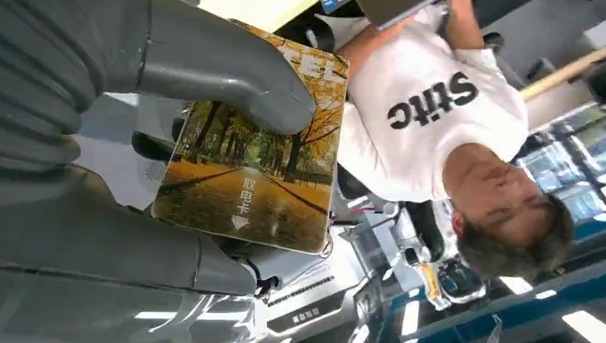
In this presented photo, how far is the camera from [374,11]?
23.7 centimetres

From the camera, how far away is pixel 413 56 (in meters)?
0.687

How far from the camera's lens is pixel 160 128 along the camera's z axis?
1435 mm

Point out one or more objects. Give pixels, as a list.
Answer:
- card [256,165]

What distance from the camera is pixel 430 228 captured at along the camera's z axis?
1.780 meters
